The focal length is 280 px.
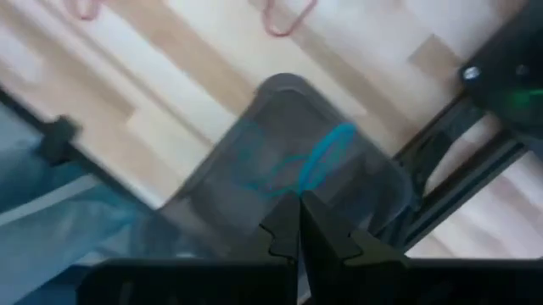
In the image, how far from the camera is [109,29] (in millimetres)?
269

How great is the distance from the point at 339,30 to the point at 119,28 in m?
0.21

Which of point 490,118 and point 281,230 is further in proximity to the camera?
point 490,118

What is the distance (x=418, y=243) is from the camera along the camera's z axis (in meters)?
0.30

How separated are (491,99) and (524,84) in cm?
2.4

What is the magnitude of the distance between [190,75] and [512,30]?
0.924 ft

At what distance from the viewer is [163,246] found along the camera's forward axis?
327 mm

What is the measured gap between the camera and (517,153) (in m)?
0.25

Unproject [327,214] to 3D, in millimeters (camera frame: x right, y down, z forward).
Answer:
(16, 18, 82)

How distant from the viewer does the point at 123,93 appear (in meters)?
0.28

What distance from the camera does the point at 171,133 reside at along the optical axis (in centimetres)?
29.2

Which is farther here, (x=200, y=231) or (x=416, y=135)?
(x=200, y=231)

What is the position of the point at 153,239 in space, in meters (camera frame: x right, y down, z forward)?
(-0.141, 0.102, 0.326)

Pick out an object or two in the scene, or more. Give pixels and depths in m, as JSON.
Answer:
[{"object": "bin", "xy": [255, 127], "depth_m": 0.282}]

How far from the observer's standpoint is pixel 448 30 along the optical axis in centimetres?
24.4

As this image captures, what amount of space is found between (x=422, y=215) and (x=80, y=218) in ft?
1.22

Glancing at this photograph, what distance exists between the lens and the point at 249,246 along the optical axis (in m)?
0.06
